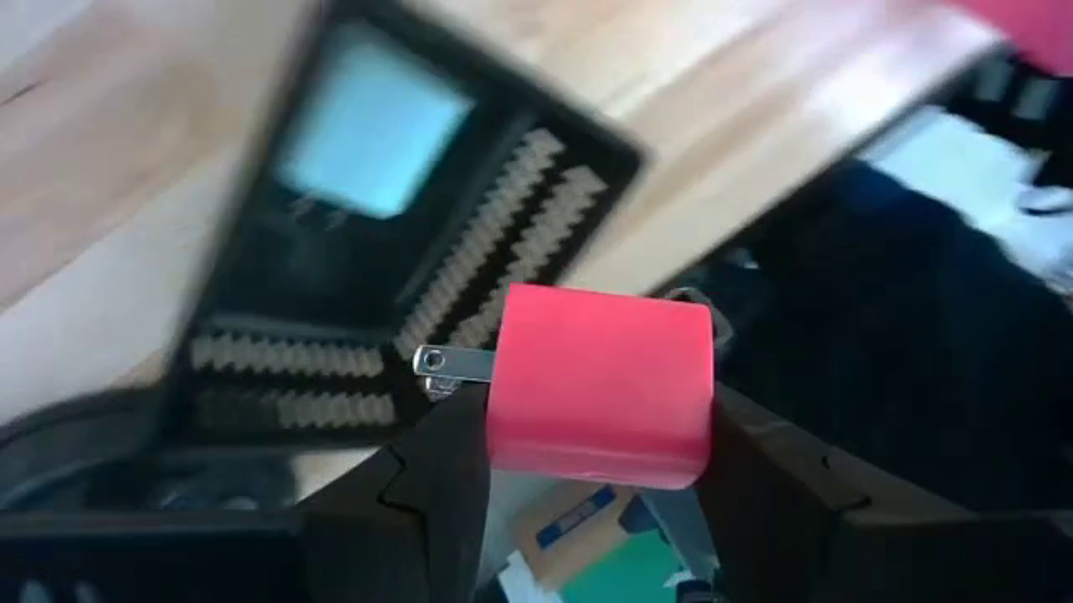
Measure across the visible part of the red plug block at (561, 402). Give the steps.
Actual span: about 3.5 cm
Edges: (554, 476), (573, 290)
Span in the image = sqrt((573 - 554)^2 + (476 - 290)^2) = 187 px
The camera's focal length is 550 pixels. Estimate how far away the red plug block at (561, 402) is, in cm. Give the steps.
Depth = focal length * actual span / span in the image = 550 * 3.5 / 187 = 10.3 cm
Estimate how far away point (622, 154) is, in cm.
19.4
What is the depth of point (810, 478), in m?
0.066
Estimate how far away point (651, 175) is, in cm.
28.5
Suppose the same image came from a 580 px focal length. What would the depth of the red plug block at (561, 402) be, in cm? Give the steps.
Depth = focal length * actual span / span in the image = 580 * 3.5 / 187 = 10.9 cm
